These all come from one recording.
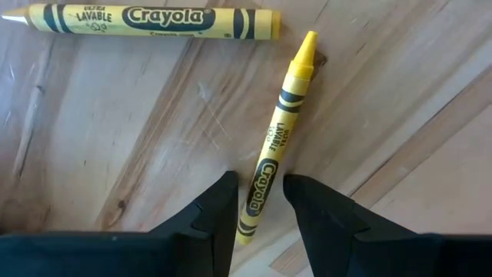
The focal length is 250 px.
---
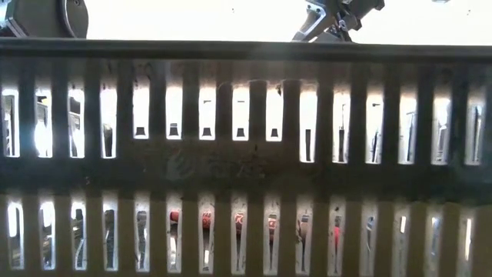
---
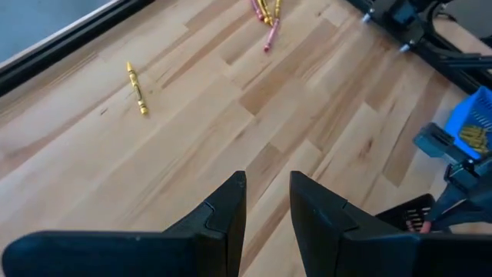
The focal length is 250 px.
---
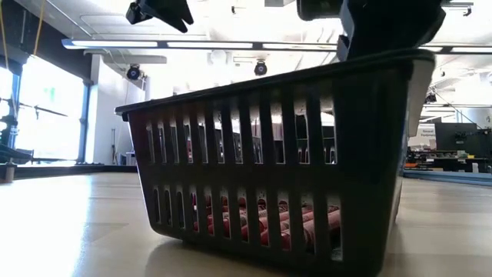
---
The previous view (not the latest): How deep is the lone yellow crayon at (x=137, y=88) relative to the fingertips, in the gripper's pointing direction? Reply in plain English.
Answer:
About 28.6 centimetres, forward only.
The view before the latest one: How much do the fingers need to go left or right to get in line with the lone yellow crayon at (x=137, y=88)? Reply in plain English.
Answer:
Looks like 18.0 centimetres to the left.
